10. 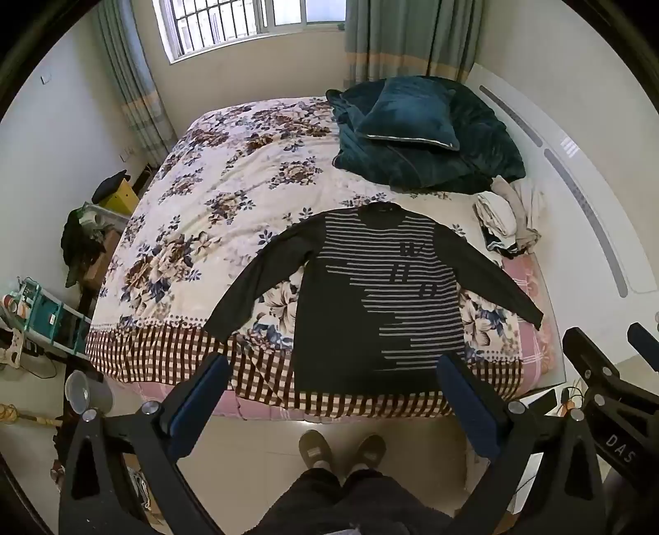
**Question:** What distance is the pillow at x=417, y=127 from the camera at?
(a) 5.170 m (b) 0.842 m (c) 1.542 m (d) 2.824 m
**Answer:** b

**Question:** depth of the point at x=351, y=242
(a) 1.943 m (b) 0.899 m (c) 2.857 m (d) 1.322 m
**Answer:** b

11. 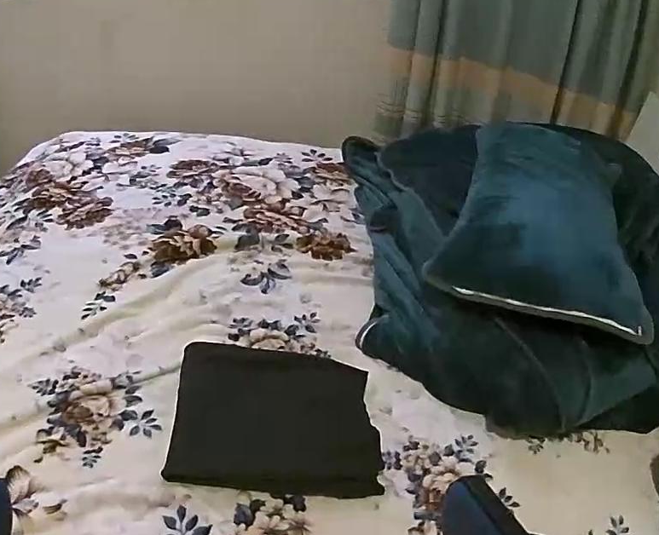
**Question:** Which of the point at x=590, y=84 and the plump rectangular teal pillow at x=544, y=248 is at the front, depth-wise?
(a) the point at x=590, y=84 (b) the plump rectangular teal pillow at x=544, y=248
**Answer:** b

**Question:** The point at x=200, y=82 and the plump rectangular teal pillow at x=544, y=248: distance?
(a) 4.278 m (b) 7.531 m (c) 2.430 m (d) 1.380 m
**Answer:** d

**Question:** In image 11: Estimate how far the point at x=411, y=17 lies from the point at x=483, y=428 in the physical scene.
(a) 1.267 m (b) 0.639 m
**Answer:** a

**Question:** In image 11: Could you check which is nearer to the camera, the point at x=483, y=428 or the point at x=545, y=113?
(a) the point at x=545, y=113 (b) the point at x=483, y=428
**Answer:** b

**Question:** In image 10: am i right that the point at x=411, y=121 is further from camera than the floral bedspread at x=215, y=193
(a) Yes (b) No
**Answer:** b

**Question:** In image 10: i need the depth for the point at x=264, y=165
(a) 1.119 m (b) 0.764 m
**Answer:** a

